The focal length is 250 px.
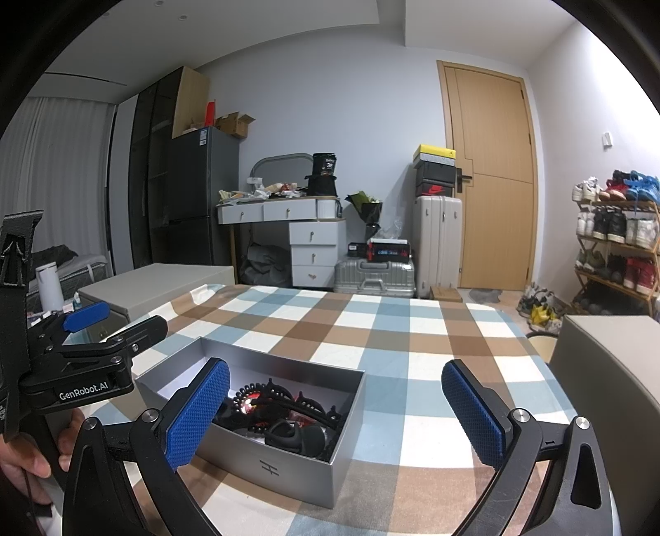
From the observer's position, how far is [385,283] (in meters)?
1.448

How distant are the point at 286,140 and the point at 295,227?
3.119 ft

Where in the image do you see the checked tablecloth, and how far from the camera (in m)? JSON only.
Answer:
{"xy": [392, 330], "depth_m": 0.407}

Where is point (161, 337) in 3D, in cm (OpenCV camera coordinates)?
(-12.4, 3.6, 14.5)

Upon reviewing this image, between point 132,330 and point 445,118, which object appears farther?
point 445,118

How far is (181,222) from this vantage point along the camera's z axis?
185.5 cm

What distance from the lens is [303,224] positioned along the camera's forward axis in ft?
5.561

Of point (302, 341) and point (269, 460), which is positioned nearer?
point (269, 460)

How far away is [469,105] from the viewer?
1586mm

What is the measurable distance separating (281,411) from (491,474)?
18.7cm

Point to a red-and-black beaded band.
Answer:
[247,402]

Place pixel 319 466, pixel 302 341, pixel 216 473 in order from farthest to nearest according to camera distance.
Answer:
pixel 302 341
pixel 216 473
pixel 319 466

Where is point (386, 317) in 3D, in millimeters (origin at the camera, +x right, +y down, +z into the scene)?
(91, 56, 460)

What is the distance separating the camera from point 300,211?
1661 millimetres

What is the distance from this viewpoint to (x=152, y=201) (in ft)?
6.317

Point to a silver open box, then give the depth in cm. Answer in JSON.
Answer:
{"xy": [288, 473], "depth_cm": 12.3}

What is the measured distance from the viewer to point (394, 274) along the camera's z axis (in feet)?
4.670

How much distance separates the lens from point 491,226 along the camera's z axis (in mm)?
1868

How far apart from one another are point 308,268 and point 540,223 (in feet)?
6.920

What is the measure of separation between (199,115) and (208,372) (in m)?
2.942
